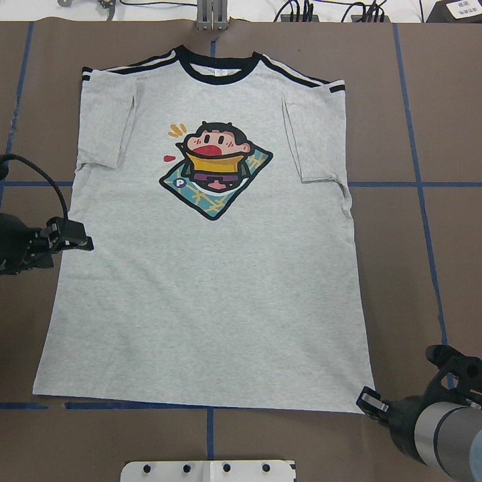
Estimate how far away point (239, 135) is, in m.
0.934
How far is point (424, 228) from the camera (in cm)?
86.9
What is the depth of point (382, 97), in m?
0.978
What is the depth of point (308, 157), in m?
0.922
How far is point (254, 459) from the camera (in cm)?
71.9
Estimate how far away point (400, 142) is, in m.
0.936
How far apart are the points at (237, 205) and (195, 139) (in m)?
0.166
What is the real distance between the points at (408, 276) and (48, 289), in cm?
63.9
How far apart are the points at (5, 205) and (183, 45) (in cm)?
50.1
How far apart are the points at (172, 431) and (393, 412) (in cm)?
34.7
